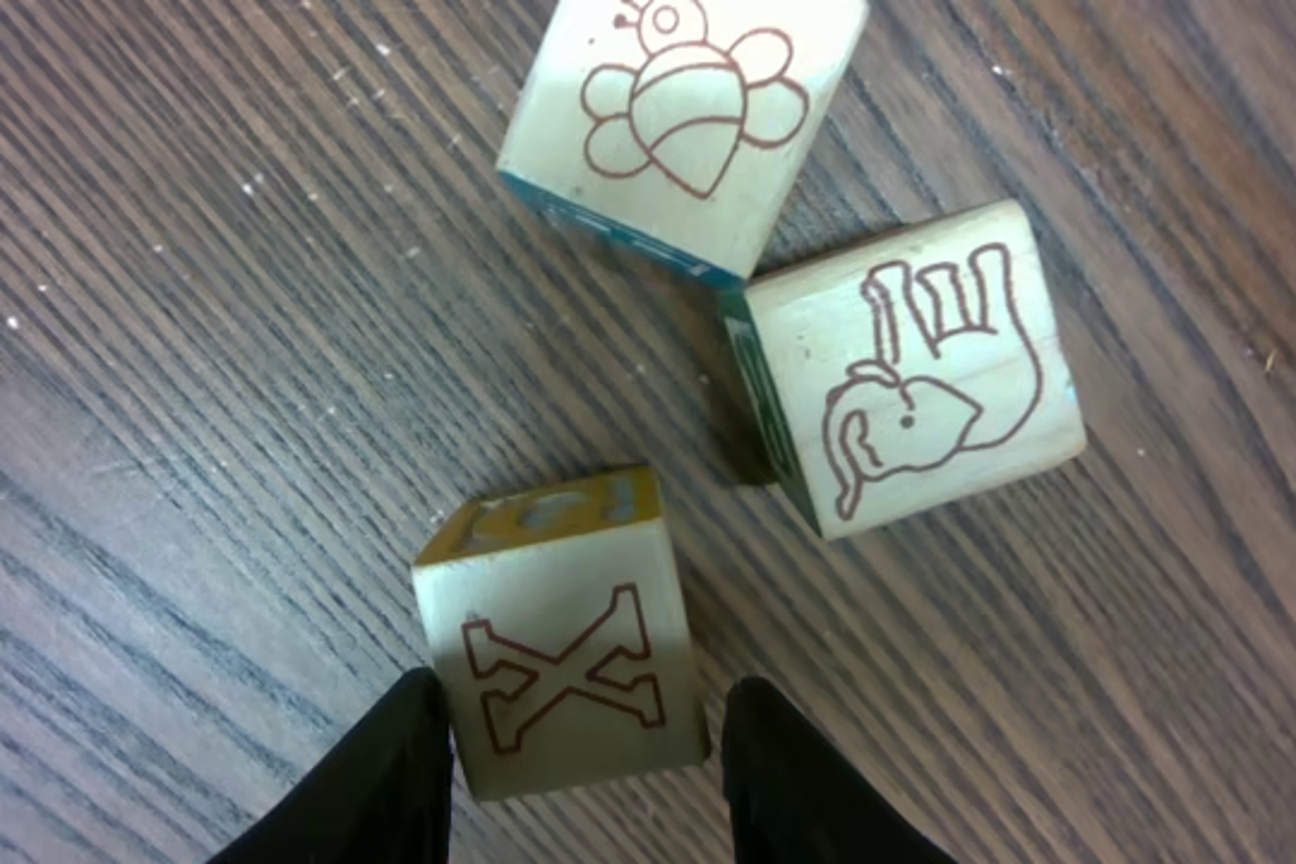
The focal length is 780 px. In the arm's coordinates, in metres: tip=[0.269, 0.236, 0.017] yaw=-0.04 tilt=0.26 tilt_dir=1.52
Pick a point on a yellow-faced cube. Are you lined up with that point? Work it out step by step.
Yellow-faced cube: at (543, 574)
Spot straight below the gripper: (605, 714)
Gap right in the image ≈ -0.007 m
Gap up in the image ≈ 0.019 m
Image right, in the arm's axes = (cos(yaw), sin(yaw)) = (cos(-0.04), sin(-0.04)) = (0.999, -0.040)
Image up, in the arm's axes = (-sin(yaw), cos(yaw)) = (0.040, 0.999)
Move = gap right · image right + gap up · image up = -0.007 · (0.999, -0.040) + 0.019 · (0.040, 0.999) = (-0.006, 0.019) m
New position = tip + move = (0.269, 0.236) + (-0.006, 0.019) = (0.263, 0.255) m
Distance to move = √((-0.006)² + 0.019²) = 0.01992 m
Lined up (within 0.02 m)? 0.01992 < 0.02, so yes
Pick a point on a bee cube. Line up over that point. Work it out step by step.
Bee cube: at (680, 87)
Spot straight below the gripper: (605, 714)
Gap right in the image ≈ 0.007 m
Gap up in the image ≈ 0.071 m
Image right, in the arm's axes = (cos(yaw), sin(yaw)) = (cos(-0.04), sin(-0.04)) = (0.999, -0.040)
Image up, in the arm's axes = (-sin(yaw), cos(yaw)) = (0.040, 0.999)
Move = gap right · image right + gap up · image up = 0.007 · (0.999, -0.040) + 0.071 · (0.040, 0.999) = (0.010, 0.071) m
New position = tip + move = (0.269, 0.236) + (0.010, 0.071) = (0.279, 0.307) m
Distance to move = √(0.010² + 0.071²) = 0.072 m
Lined up already (within 0.02 m)? 0.072 ≥ 0.02, so no
